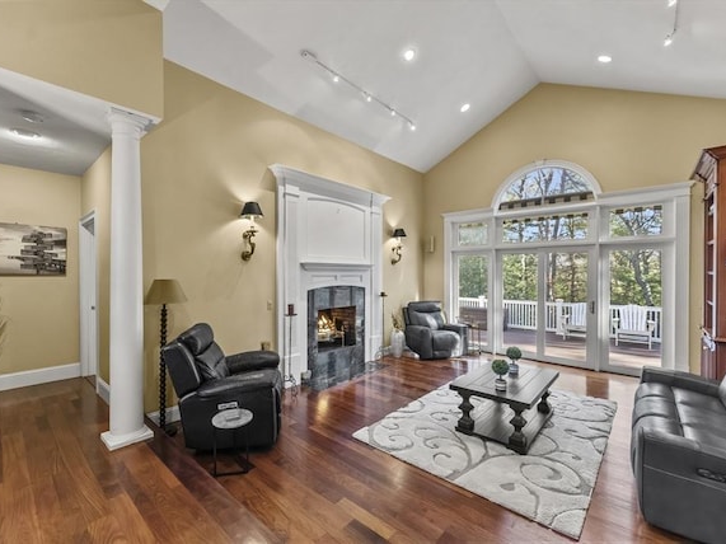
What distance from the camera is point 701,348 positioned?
15.9 ft

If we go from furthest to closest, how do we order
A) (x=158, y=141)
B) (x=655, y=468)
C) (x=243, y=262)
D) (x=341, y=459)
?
(x=243, y=262), (x=158, y=141), (x=341, y=459), (x=655, y=468)

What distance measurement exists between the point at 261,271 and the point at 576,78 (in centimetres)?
556

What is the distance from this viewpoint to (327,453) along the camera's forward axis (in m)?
2.89

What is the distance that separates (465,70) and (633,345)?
16.0 ft

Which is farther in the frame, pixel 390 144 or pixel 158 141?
pixel 390 144

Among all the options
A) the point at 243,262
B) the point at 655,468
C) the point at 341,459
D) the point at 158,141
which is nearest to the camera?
the point at 655,468

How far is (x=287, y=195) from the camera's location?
4552 mm

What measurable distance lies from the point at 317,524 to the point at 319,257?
3.43m

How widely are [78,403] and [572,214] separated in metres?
7.38

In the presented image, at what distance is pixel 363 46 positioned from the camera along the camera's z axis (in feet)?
13.5

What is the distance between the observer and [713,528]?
2.00 m

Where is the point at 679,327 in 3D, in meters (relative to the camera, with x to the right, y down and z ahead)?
(4.41, 0.77, 5.01)

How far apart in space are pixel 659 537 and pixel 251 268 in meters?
4.11

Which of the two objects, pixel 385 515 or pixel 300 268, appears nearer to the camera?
pixel 385 515

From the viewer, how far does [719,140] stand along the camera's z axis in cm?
468

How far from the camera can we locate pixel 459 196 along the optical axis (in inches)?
274

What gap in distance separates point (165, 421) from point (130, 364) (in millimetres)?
832

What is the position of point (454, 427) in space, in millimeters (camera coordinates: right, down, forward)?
(883, 1521, 3397)

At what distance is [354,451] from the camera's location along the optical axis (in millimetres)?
2938

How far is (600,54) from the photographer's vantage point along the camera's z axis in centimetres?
459

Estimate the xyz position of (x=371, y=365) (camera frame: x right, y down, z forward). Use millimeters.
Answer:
(130, 1544, 5683)

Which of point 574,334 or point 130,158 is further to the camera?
point 574,334
